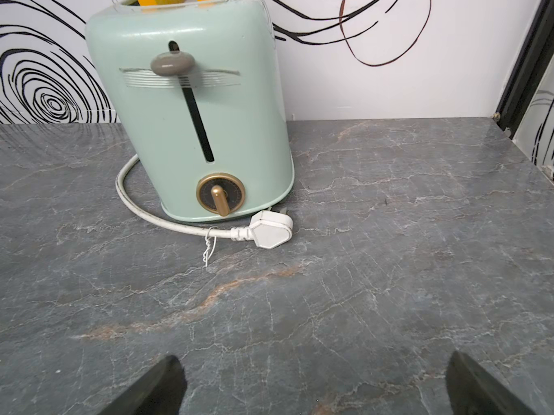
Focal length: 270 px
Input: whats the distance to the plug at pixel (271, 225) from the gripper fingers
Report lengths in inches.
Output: 6 in in a straight line.
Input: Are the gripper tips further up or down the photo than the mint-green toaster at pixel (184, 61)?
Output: The gripper tips are further down in the photo.
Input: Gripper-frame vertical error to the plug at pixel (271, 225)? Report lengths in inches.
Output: The gripper's vertical error to the plug at pixel (271, 225), expressed in its own frame, is 1 in down.
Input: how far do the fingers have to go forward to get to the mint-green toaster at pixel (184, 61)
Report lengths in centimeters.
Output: 11 cm ahead.
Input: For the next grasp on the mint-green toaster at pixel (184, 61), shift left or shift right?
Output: Confirmed: left.
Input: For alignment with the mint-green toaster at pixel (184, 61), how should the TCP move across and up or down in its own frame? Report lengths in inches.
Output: Move the gripper 3 in left and 4 in up.
